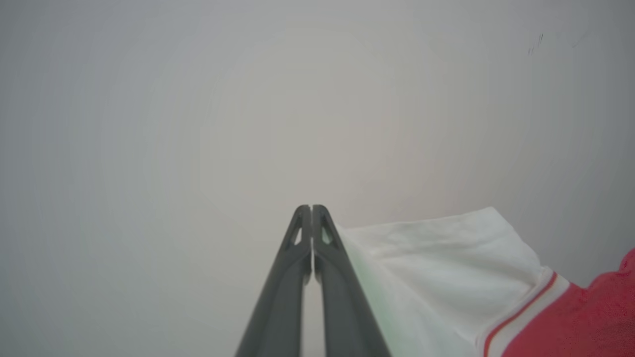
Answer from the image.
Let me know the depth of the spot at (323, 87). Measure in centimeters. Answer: 41.6 centimeters.
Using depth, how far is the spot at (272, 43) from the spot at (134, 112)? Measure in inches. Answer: 9.8 inches.
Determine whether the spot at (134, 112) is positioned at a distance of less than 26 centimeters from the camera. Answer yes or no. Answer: No.
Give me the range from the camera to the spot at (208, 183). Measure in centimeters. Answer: 39.2 centimeters.
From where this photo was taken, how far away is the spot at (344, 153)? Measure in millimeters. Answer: 420 millimeters.
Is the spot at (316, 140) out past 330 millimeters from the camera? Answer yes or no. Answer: Yes.
